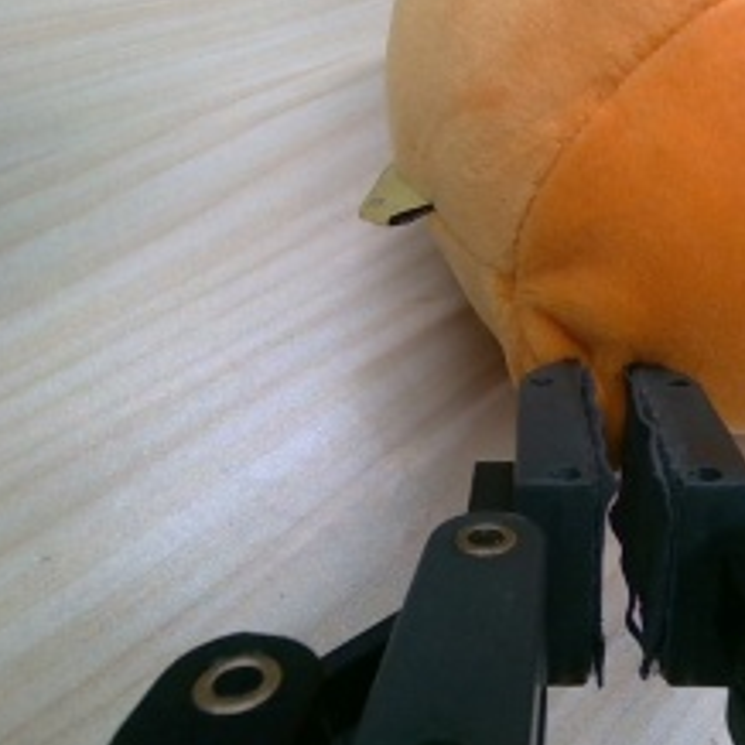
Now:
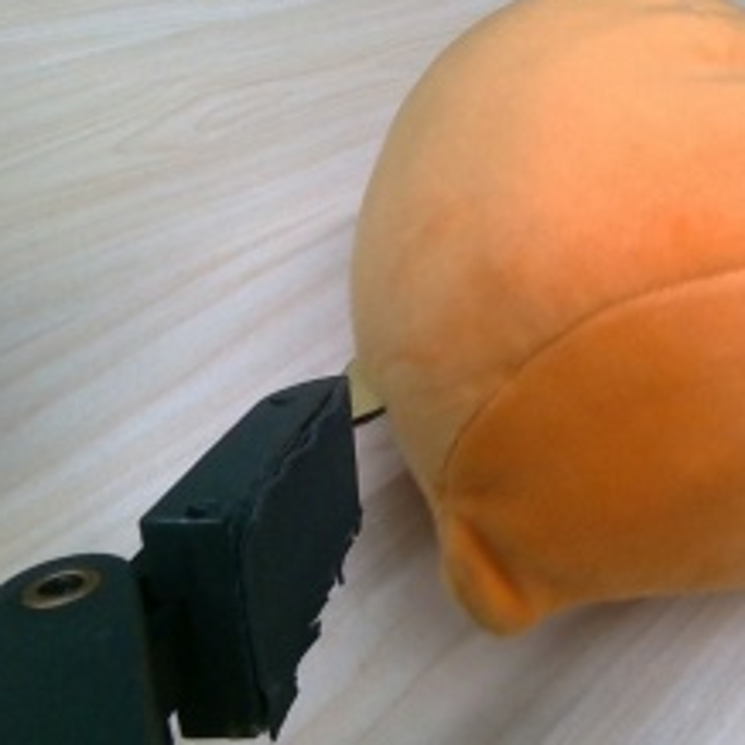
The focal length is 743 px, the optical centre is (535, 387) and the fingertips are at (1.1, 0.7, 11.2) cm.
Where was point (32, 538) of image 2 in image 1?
[8, 381]
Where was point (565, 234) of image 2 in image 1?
out of view
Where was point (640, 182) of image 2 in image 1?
out of view
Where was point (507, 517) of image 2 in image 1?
[598, 290]
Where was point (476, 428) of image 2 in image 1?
[560, 172]
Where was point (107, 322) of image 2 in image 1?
[95, 158]
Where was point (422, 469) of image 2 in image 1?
[483, 261]
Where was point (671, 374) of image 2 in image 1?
out of view
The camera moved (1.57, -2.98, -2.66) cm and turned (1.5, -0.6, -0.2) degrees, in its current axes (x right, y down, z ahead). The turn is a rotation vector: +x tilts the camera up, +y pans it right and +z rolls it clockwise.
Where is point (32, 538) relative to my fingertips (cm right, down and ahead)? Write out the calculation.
Same point in image 1: (8, 381)
Lens distortion: small
Without the rotation = (8, 381) rotated by (-1.5, 0.6, 0.2) degrees = (20, 399)
Disparity in y = 399 - 538 = -139 px
Pixels from centre = 399 - 387 = 12 px
Depth = (focal length × move down - pixels from centre × move ahead) / disparity = (743 × (-2.98) - 12 × (-2.66)) / (-139) = (-2214.14 - (-31.92)) / (-139) = -2182.22 / (-139) = 15.7 cm
Right of the camera ≈ -10.8 cm
Down from the camera ≈ 3.2 cm
Offset = (right, down, depth) - fingertips = (-10.8, 3.2, 15.7) - (1.1, 0.7, 11.2) = (-11.9, 2.5, 4.5) cm
Would the fingertips close on that exact spot? no
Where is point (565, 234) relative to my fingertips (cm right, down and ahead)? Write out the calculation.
Same point in image 1: out of view, so can't triangulate
Depth by eye ≈ 11.4 cm
Right of the camera = (x - centre x) × depth / focal length = (565 - 535) × 11.4 / 743 = 0.5 cm
Down from the camera = (y - centre y) × depth / focal length = (234 - 387) × 11.4 / 743 = -2.3 cm
Offset = (right, down, depth) - fingertips = (0.5, -2.3, 11.4) - (1.1, 0.7, 11.2) = (-0.6, -3.0, 0.2) cm
Would the fingertips close on that exact spot? no
